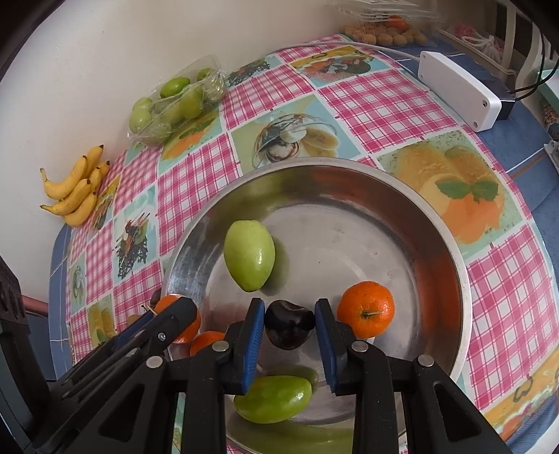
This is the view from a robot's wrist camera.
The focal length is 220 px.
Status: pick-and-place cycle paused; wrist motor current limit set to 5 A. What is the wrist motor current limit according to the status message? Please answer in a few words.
5 A

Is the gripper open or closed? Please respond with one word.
Closed

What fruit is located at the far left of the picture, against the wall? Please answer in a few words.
A bunch of bananas

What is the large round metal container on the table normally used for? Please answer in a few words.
Holding or mixing food

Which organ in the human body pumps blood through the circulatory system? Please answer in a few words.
The heart

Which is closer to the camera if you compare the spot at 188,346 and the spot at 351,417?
spot at 351,417

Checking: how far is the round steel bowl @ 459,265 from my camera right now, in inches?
4.0

